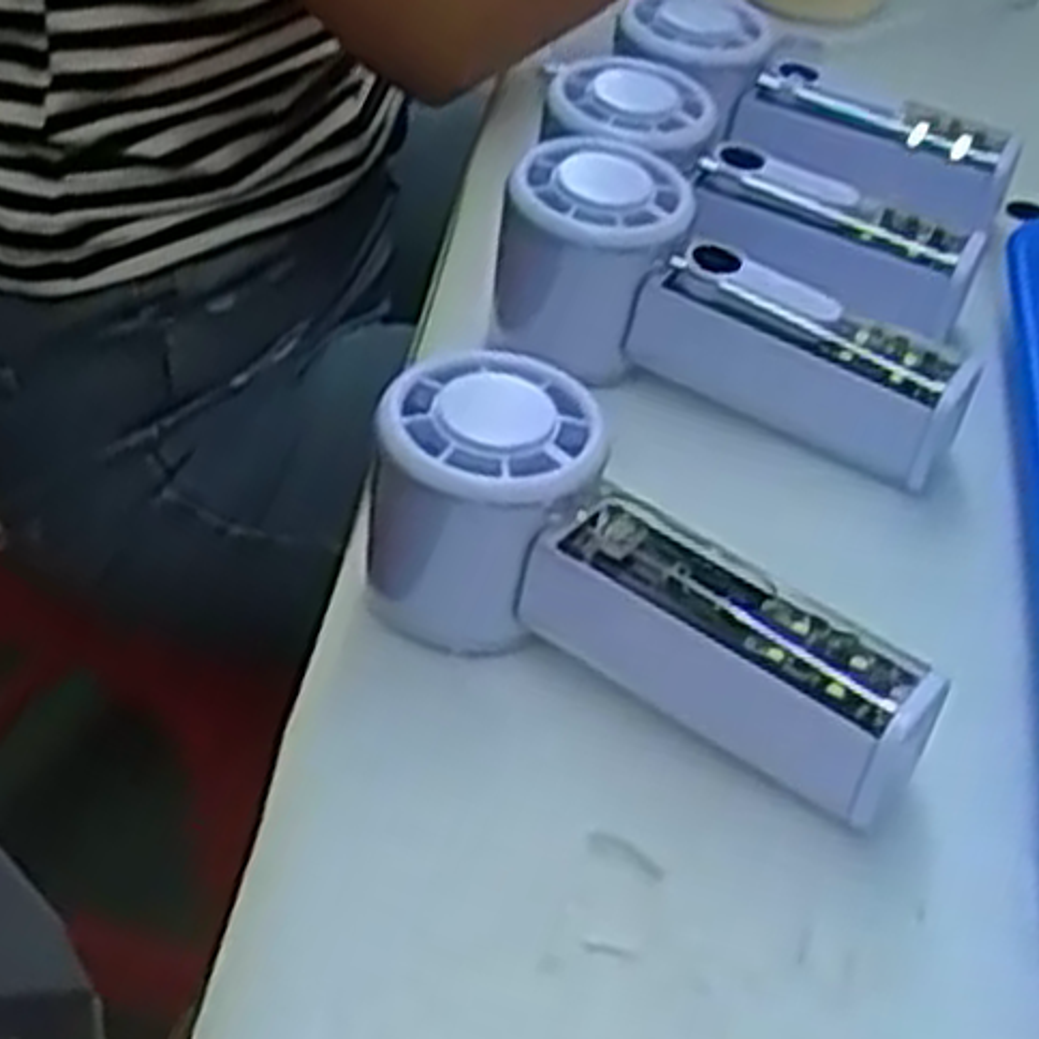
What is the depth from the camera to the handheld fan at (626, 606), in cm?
41.2
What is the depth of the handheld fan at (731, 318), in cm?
50.9
